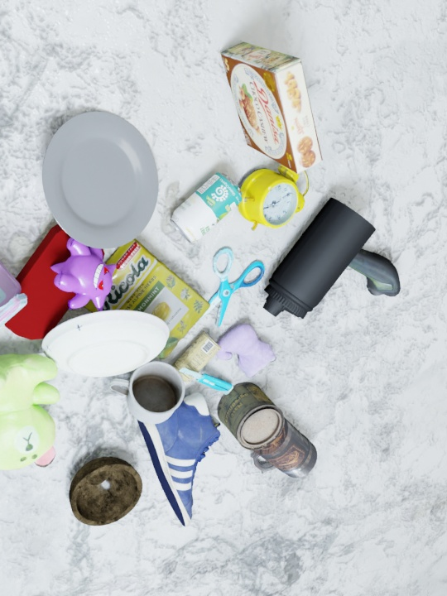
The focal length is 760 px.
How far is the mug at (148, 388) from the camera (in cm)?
116.4
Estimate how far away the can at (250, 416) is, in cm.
128.3
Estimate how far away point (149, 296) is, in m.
1.102
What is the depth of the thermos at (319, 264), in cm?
118.8
